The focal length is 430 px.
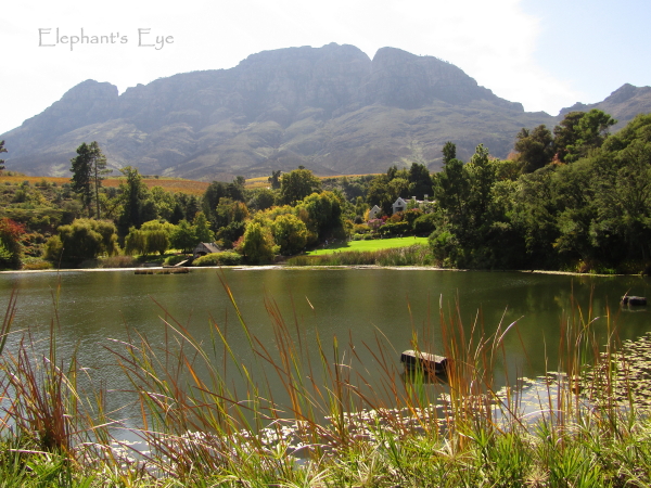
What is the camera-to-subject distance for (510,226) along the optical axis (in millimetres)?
31469

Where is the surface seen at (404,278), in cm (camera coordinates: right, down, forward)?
(524, 228, 2845)

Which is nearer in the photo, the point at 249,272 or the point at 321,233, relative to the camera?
the point at 249,272

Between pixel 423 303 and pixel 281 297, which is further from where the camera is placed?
pixel 281 297

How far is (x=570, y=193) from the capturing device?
27594 millimetres

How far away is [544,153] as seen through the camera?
45.5 m

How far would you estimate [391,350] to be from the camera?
394 inches

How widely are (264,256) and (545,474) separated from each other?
4588 cm

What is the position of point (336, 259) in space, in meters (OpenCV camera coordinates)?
(1.12, 1.54, 41.84)

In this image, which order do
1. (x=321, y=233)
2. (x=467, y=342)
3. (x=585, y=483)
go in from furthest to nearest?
(x=321, y=233) → (x=467, y=342) → (x=585, y=483)

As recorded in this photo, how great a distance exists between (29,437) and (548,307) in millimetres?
16303

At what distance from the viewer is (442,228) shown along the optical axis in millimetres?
35844

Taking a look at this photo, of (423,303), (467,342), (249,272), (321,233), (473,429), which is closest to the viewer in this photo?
(473,429)

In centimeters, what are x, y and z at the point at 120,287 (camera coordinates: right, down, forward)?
(-1285, 276, 2686)

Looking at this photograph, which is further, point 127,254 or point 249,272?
point 127,254

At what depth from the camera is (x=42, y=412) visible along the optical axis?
2803 millimetres

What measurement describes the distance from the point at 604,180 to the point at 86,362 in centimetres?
2658

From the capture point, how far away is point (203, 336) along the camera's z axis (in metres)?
12.6

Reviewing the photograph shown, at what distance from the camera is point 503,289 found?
2125 centimetres

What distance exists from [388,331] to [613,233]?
1855cm

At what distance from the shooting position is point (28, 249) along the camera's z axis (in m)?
48.1

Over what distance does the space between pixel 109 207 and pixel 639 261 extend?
63434 mm

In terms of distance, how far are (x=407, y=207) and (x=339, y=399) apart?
5975cm
